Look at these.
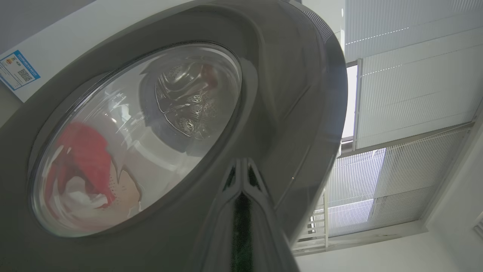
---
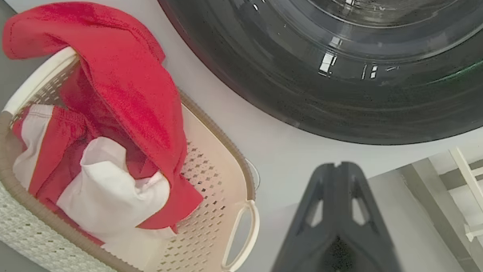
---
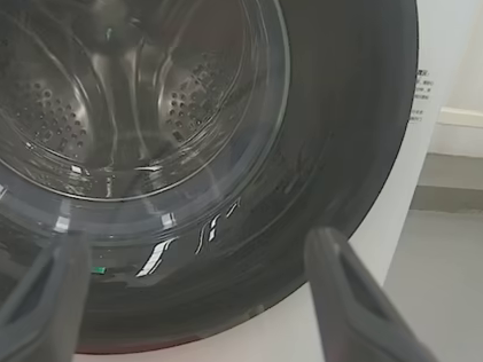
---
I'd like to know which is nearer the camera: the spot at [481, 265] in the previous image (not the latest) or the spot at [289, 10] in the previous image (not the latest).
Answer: The spot at [289, 10] in the previous image (not the latest)
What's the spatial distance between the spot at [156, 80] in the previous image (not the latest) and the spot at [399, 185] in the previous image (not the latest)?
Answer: 4.3 feet
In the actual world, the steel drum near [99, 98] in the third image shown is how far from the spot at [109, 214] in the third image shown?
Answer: 0.4 feet
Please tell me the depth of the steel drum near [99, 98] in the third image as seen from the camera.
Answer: 1.6 feet
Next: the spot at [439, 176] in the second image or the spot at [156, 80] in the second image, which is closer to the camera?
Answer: The spot at [156, 80] in the second image
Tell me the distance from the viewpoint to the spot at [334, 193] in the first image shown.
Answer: 7.0 feet
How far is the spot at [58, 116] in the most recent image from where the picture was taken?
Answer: 1.6 feet
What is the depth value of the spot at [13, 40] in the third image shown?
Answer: 1.5 feet
